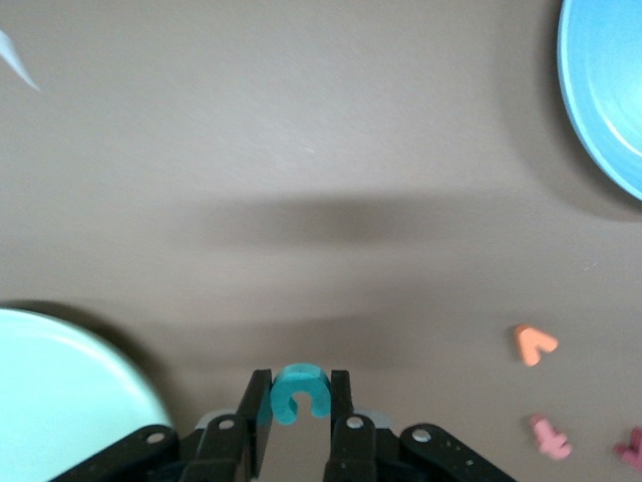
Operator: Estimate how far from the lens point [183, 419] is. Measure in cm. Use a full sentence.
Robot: From the viewpoint of this photo, point [183, 419] is 25.7 centimetres away.
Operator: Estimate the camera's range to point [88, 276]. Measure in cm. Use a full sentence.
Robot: Measured from the camera, point [88, 276] is 24.0 centimetres away.
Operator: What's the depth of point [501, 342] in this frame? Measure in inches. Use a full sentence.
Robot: The distance between the lens and point [501, 342] is 9.9 inches.
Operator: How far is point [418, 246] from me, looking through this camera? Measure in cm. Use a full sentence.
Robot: The z-distance from the camera to point [418, 246] is 24.0 centimetres.
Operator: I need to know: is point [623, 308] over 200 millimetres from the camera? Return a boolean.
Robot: True
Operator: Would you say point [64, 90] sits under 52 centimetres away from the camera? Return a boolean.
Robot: True
